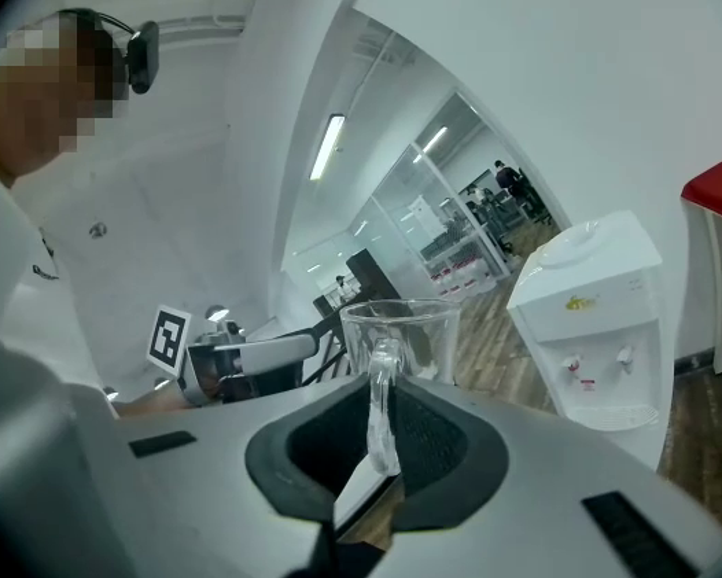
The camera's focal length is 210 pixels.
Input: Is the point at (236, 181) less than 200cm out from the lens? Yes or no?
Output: No.
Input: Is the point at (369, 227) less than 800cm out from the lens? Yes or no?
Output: Yes.
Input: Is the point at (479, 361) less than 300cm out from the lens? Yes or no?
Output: Yes.
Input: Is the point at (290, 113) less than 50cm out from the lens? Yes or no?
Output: No.
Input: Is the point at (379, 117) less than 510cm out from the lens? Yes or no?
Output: Yes.
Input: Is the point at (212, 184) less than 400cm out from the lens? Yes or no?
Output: Yes.
